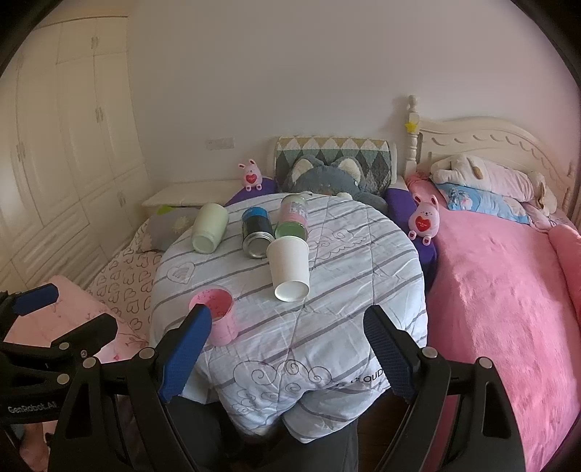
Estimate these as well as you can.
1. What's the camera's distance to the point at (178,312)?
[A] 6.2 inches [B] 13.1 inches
B
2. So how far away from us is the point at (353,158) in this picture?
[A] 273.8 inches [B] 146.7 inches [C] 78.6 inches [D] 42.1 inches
D
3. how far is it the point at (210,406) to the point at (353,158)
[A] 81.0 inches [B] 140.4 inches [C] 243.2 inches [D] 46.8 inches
D
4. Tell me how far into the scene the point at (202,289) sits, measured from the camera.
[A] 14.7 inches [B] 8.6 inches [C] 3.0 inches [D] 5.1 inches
A
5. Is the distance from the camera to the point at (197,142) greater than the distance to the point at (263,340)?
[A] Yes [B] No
A
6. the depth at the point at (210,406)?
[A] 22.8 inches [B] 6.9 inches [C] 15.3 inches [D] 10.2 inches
C
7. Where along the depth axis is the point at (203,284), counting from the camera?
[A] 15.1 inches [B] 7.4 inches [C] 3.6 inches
A
